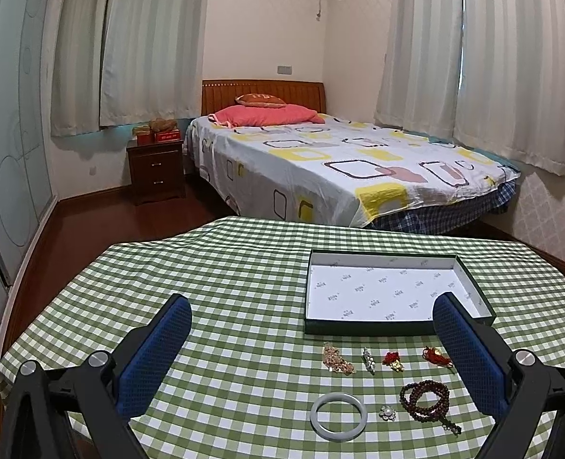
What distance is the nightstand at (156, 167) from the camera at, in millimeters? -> approximately 2160 mm
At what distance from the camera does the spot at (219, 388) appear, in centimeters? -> approximately 34.5 cm
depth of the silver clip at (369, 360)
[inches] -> approximately 14.9 in
